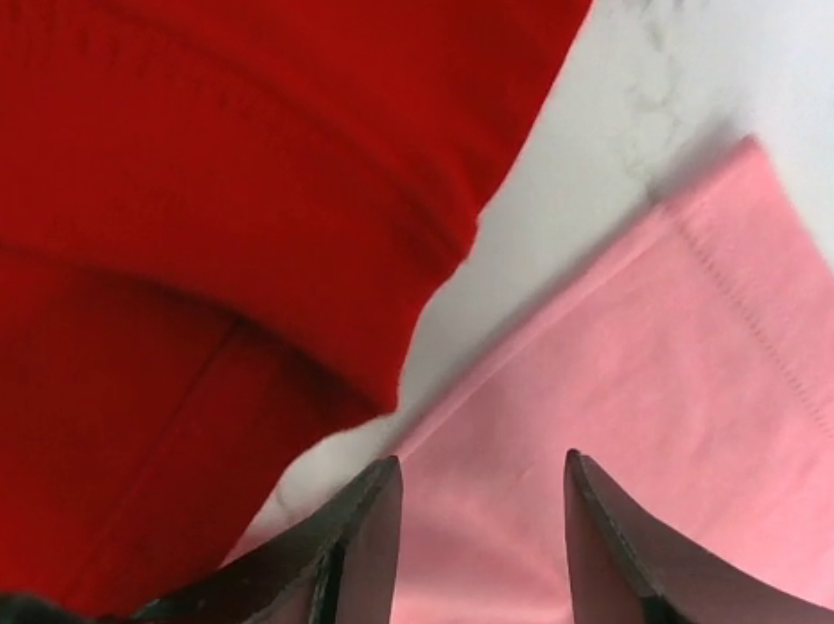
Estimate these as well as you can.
What is the forward (approach-axis) distance from the jaw tips to the pink cloth near (705, 361)?
(a) 3.3 cm
(b) 6.4 cm
(c) 1.7 cm
-> a
In which direction and by how much should the end effector translate sideways to align with the pink cloth near (705, 361)?
(a) 5.5 cm to the right
(b) 5.5 cm to the left
-> a
